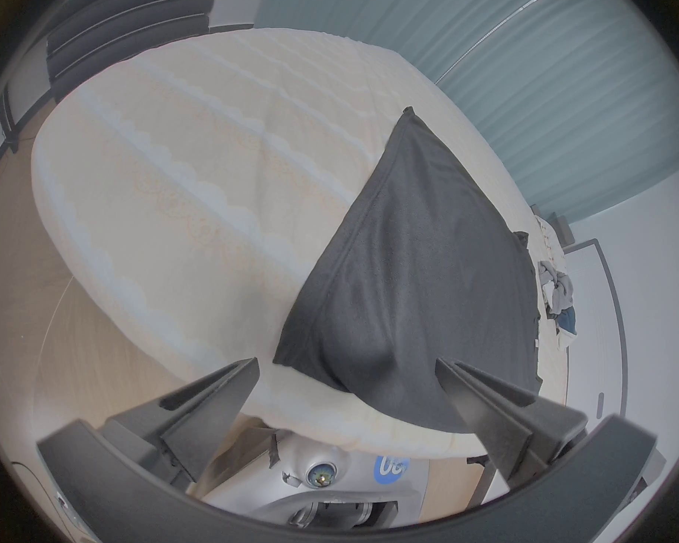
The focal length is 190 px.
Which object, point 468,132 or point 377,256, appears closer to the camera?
point 377,256

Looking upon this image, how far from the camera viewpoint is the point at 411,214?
0.598 feet

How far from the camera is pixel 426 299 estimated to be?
16.1cm

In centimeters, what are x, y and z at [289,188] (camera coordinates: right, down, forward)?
(-3.7, -6.1, 13.3)

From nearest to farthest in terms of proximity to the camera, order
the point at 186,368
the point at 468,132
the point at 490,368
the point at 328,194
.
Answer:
the point at 186,368 → the point at 328,194 → the point at 490,368 → the point at 468,132

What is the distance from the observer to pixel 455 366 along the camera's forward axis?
0.078 meters

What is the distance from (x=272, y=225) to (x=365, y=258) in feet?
0.230

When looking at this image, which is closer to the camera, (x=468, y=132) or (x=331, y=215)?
(x=331, y=215)

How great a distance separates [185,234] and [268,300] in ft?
0.207

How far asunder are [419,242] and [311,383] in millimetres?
151

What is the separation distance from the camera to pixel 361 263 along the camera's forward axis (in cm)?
14.1

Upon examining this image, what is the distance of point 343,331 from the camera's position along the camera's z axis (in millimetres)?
120

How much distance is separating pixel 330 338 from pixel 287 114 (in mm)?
205

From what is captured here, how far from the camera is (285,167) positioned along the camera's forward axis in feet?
0.445

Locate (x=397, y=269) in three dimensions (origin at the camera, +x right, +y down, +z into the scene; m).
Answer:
(0.047, -0.001, 0.153)

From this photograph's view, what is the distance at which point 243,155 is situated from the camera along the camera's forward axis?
121 millimetres

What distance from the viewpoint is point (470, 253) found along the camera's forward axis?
0.227m

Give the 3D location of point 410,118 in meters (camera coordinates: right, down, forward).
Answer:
(0.124, -0.271, 0.272)

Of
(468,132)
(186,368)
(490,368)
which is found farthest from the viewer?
(468,132)

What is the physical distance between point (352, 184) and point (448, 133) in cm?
44.6

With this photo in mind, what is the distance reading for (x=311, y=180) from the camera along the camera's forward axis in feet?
0.470

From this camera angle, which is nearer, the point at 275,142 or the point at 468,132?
the point at 275,142

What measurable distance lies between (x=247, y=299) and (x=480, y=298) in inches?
10.16
